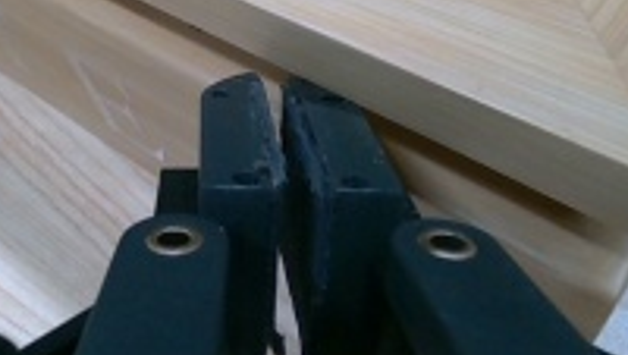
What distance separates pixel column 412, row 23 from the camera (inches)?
3.4in
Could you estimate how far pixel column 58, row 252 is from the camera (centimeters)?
18.9cm
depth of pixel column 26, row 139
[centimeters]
21.1cm
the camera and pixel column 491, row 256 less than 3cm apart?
No
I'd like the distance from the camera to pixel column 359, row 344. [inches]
3.4in
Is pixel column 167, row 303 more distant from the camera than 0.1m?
No
